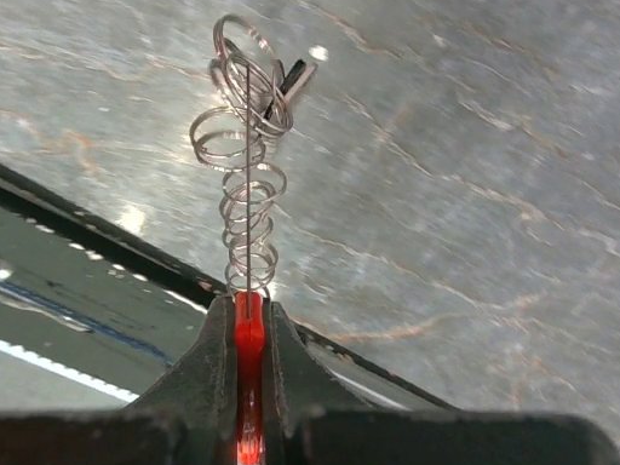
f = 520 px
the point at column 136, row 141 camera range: 27cm
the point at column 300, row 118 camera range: 27cm
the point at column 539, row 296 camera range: 36cm
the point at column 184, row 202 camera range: 29cm
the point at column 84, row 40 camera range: 23cm
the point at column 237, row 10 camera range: 23cm
